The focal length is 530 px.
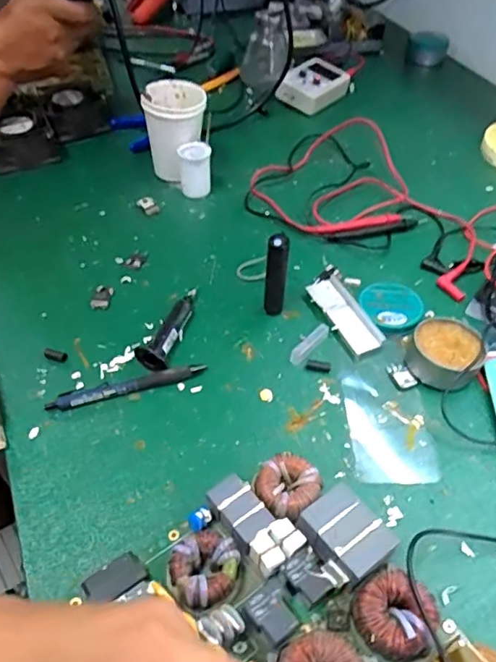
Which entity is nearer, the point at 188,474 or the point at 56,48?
the point at 188,474

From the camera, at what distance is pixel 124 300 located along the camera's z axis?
0.55m

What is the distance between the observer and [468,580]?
1.159 ft

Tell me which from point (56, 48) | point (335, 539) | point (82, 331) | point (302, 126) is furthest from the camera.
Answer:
point (302, 126)

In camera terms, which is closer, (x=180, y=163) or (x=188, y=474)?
(x=188, y=474)

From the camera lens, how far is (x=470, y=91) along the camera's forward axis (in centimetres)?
87.0

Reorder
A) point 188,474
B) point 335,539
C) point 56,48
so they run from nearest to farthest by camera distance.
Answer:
point 335,539 < point 188,474 < point 56,48

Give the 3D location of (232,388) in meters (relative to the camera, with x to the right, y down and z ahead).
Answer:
(-0.014, 0.052, 0.470)

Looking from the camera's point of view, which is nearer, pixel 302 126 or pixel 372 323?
pixel 372 323

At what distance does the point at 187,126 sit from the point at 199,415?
362 mm

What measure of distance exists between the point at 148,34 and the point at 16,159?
493 mm

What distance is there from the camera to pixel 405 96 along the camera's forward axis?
0.89m

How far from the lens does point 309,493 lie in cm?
37.0

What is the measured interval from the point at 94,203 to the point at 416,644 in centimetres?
55.8

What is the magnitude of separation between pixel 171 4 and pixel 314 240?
70.3 centimetres

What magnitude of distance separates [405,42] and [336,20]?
121 mm

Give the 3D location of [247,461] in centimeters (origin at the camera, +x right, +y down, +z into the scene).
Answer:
(0.0, 10.5, 41.8)

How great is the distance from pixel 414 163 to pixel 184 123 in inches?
11.86

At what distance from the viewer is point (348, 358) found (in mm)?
492

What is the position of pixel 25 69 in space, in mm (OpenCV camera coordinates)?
(-254, -294, 651)

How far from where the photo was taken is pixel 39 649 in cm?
18.6

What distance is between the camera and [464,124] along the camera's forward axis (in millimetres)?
794

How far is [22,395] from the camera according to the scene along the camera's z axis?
0.46 m
